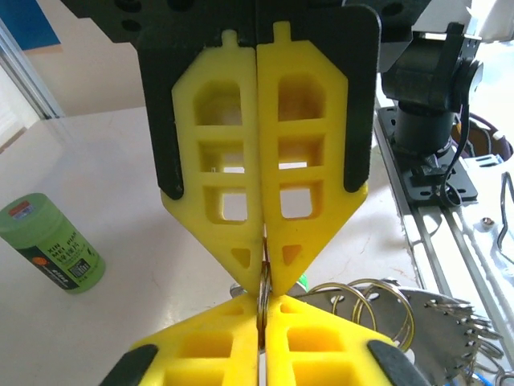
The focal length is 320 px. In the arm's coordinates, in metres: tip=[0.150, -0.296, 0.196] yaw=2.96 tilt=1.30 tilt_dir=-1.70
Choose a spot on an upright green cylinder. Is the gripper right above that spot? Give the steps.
Upright green cylinder: pixel (52, 255)
Spot straight below the gripper: (262, 310)
Gap right in the image: about -0.225 m
Gap up in the image: about 0.137 m
Image right, in the arm's axes = (cos(yaw), sin(yaw)) = (cos(2.96), sin(2.96)) = (-0.984, 0.181)
Image up, in the arm's axes = (-sin(yaw), cos(yaw)) = (-0.181, -0.984)
Move = gap right * image right + gap up * image up = -0.225 * (-0.984, 0.181) + 0.137 * (-0.181, -0.984) = (0.197, -0.176) m
New position = tip + move = (0.150, -0.296) + (0.197, -0.176) = (0.347, -0.472) m
Distance to move = sqrt(0.197^2 + (-0.176)^2) = 0.264 m
Lined up (within 0.02 m)? 0.264 >= 0.02, so no
